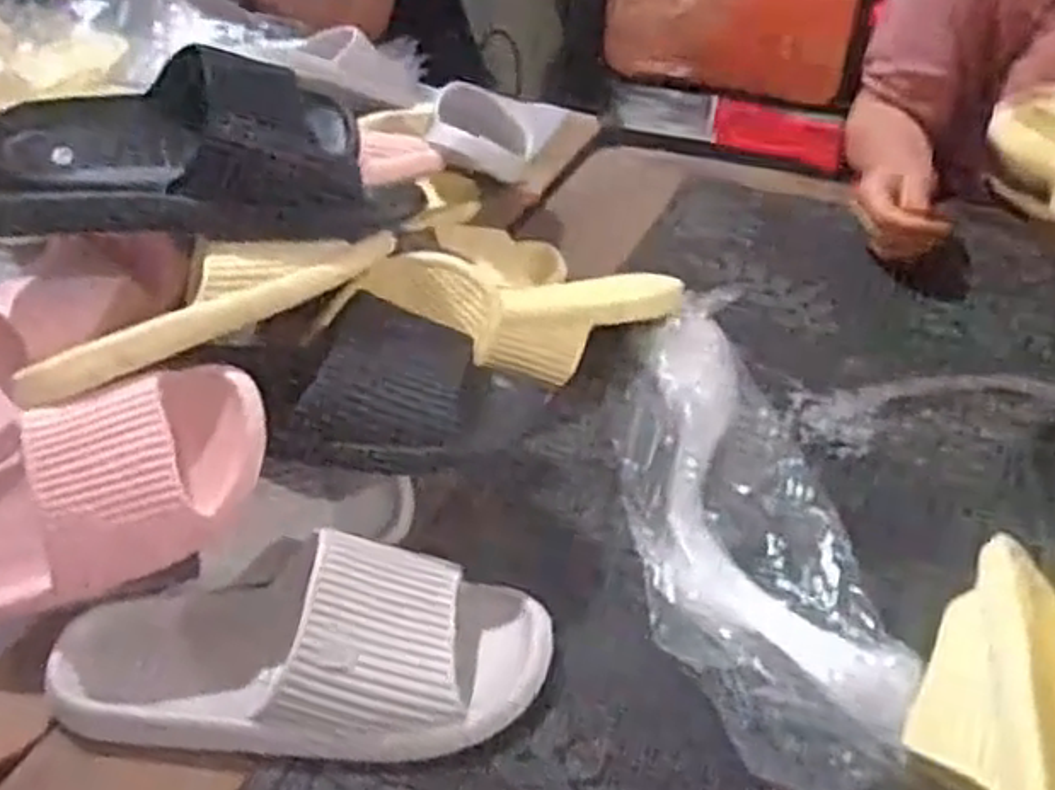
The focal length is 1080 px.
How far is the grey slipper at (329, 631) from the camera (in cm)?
61.8
